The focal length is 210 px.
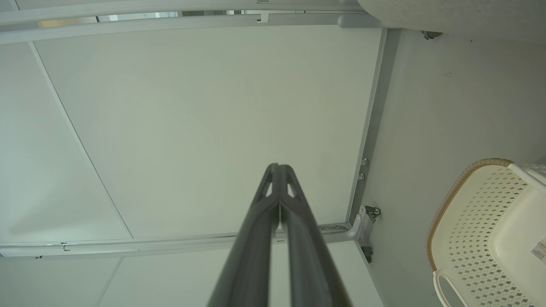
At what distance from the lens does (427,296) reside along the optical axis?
0.66 metres

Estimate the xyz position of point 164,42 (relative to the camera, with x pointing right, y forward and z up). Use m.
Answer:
(-0.356, 0.682, 0.368)

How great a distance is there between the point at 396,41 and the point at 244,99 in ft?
1.91

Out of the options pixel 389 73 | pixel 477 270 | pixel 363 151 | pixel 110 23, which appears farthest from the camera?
pixel 363 151

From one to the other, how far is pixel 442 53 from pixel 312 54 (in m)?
0.38

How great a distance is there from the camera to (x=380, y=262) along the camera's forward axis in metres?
0.95

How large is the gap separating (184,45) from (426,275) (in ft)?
3.63

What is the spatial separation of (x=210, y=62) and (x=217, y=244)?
2.740 ft

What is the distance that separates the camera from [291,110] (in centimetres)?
81.8

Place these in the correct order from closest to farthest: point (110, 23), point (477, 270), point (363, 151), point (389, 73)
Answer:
point (477, 270)
point (110, 23)
point (389, 73)
point (363, 151)

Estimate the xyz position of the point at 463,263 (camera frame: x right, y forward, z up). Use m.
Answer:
(0.411, 0.426, -0.236)

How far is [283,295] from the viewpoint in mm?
802

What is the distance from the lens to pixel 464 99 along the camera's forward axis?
49.9 cm

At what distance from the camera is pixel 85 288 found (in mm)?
857

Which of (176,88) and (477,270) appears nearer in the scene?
(477,270)

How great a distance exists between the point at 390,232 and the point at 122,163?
1169 millimetres

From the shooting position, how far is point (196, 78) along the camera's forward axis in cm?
74.2

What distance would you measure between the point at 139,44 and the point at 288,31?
19.58 inches

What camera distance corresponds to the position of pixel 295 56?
72.7 centimetres

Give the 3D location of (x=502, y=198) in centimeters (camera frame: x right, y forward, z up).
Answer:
(44.8, 38.3, -8.8)

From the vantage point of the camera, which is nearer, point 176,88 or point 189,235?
point 176,88

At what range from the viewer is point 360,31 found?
2.284ft

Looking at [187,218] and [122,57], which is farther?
[187,218]
